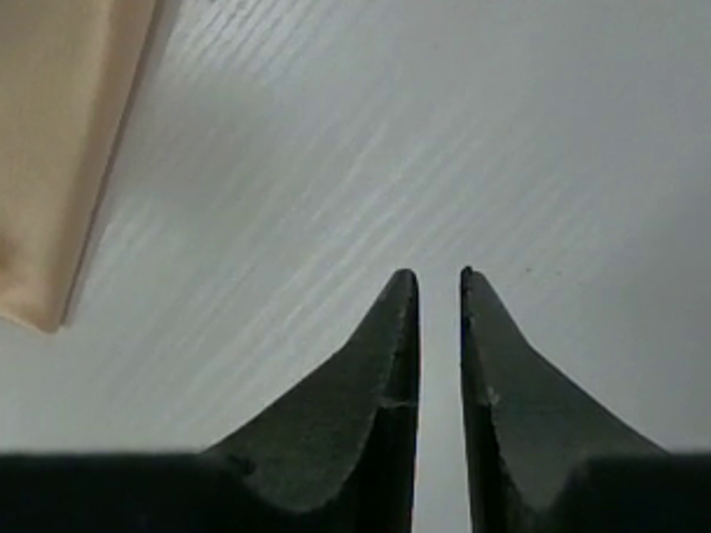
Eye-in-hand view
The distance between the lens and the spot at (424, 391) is 24.3 centimetres.
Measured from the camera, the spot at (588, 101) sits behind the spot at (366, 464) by 13.9 centimetres.
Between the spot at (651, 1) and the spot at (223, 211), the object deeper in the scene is the spot at (223, 211).
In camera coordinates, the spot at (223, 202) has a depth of 24.6 centimetres.
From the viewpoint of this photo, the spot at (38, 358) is 26.6 centimetres away.
